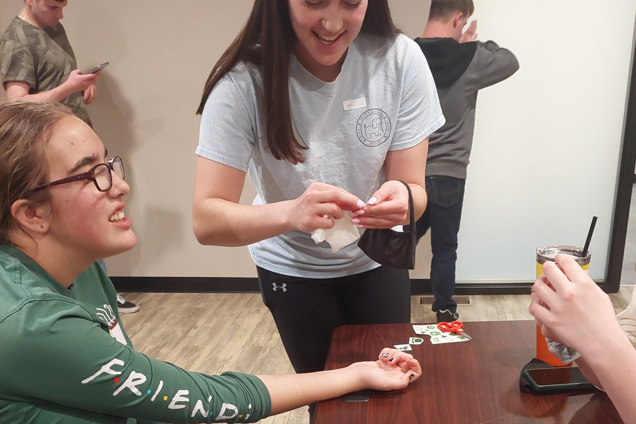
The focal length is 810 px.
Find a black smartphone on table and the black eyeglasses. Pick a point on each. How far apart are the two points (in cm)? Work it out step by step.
Black smartphone on table: at (553, 380), depth: about 124.4 cm
Black eyeglasses: at (93, 175), depth: about 118.7 cm
Offset in the image plane: about 75.4 cm
Depth offset = 124.4 - 118.7 = 5.7 cm
Straight-line distance = sqrt(offset in the image plane^2 + depth offset^2) = sqrt(75.4^2 + 5.7^2) = 75.6 cm
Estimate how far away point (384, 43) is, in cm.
146.3
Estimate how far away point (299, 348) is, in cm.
156.0
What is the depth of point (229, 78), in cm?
137.8
